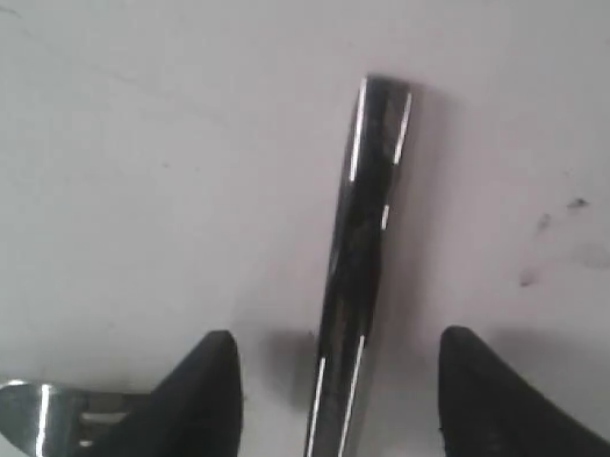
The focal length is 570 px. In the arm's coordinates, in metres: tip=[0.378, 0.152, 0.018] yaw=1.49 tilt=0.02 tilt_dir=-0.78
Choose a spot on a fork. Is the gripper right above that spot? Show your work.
Fork: at (47, 419)
Going straight down, the gripper lands at: (328, 369)
Error right in the picture ≈ -0.067 m
Error up in the picture ≈ -0.014 m
Picture right, in the arm's axes = (cos(yaw), sin(yaw)) = (cos(1.49), sin(1.49)) = (0.081, 0.997)
Picture up, in the arm's axes = (-sin(yaw), cos(yaw)) = (-0.997, 0.081)
Move = error right × picture right + error up × picture up = -0.067 × (0.081, 0.997) + (-0.014) × (-0.997, 0.081) = (0.009, -0.068) m
Target = tip + move = (0.378, 0.152) + (0.009, -0.068) = (0.387, 0.084) m
Distance to move = √(0.009² + (-0.068)²) = 0.069 m
Lined up (within 0.02 m)? 0.069 ≥ 0.02, so no
